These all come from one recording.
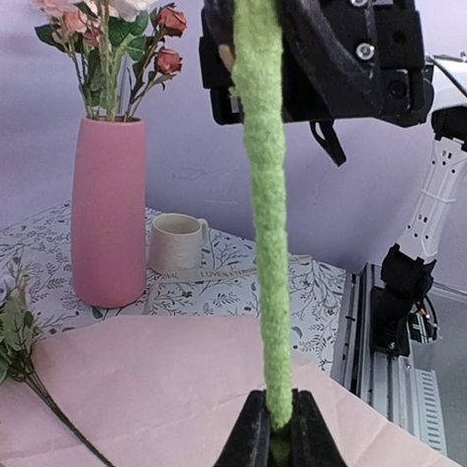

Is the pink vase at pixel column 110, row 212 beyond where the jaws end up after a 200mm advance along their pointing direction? yep
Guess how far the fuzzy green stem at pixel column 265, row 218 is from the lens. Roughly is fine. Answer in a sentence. Seen from the camera, the fuzzy green stem at pixel column 265, row 218 lies at a depth of 69mm.
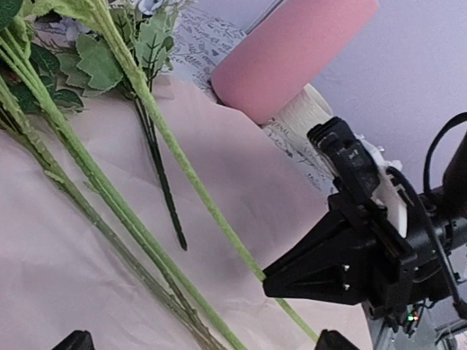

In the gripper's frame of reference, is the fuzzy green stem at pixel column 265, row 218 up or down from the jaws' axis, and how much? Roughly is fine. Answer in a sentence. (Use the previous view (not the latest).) On the wrist cam picture, the fuzzy green stem at pixel column 265, row 218 is away from where the fingers aim, vertically, by 60mm up.
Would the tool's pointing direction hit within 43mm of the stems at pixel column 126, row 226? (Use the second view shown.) nope
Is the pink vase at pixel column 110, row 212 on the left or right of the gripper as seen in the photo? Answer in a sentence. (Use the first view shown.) Relative to my fingers, the pink vase at pixel column 110, row 212 is on my left.
